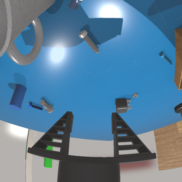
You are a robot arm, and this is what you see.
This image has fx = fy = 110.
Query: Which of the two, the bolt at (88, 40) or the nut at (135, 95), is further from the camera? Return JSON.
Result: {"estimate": "nut"}
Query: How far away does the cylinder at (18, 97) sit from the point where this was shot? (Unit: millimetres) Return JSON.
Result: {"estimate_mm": 233}
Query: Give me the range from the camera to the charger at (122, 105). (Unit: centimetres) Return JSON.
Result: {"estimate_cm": 29.2}
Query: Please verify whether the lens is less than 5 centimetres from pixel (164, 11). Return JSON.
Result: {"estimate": false}
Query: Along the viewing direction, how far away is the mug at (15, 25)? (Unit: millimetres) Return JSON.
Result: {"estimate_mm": 46}
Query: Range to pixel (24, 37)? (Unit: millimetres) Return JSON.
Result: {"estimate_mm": 143}
